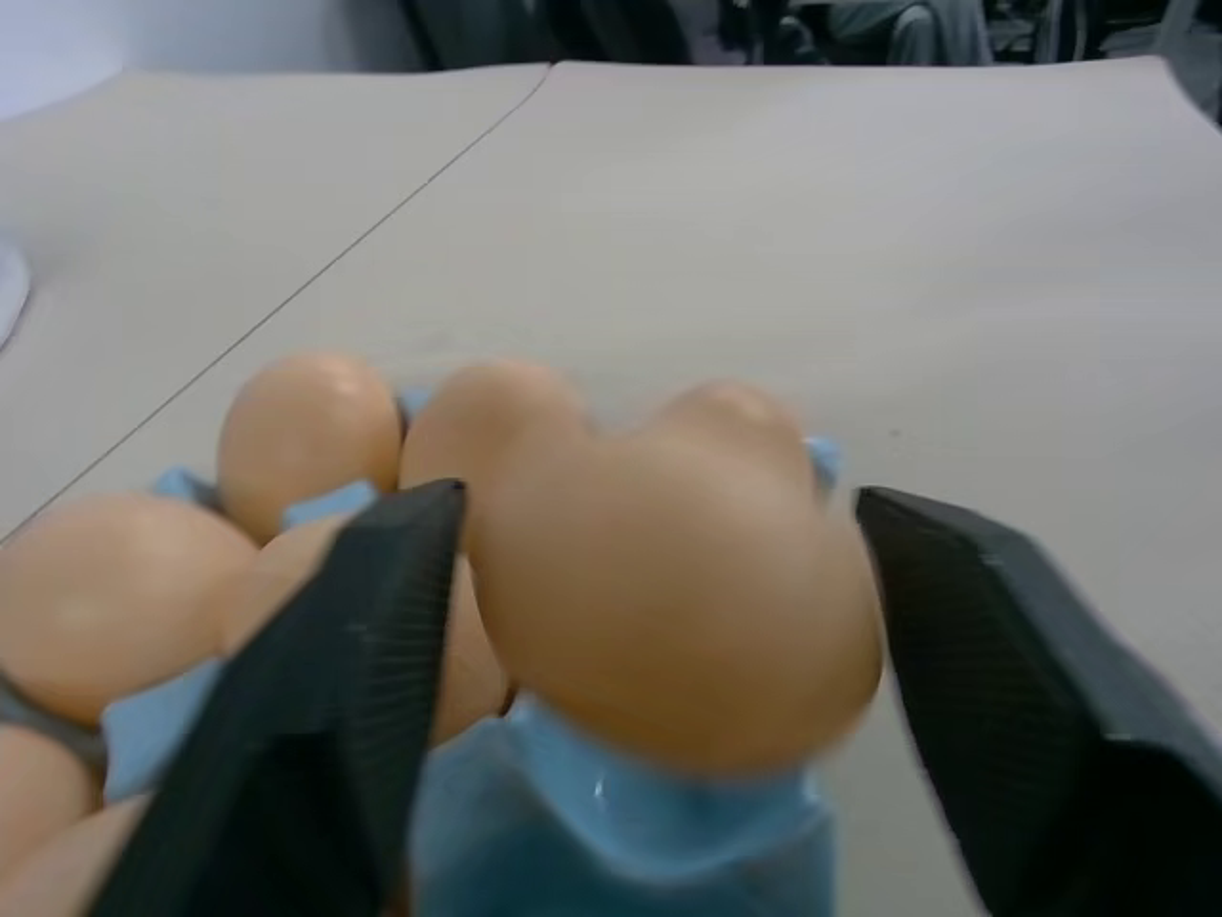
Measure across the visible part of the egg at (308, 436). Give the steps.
Real span ≈ 4.4 cm
Opposite edges: (218, 474), (396, 400)
Apparent span = √((396 - 218)² + (474 - 400)²) = 193 px
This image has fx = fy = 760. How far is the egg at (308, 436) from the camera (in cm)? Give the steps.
Distance from the camera = focal length × real span / apparent span = 760 × 4.4 / 193 = 17.3 cm
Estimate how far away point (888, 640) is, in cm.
8.8
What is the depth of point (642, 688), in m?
0.076
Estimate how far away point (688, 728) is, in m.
0.076
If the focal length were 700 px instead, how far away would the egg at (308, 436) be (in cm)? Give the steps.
Distance from the camera = focal length × real span / apparent span = 700 × 4.4 / 193 = 16.0 cm
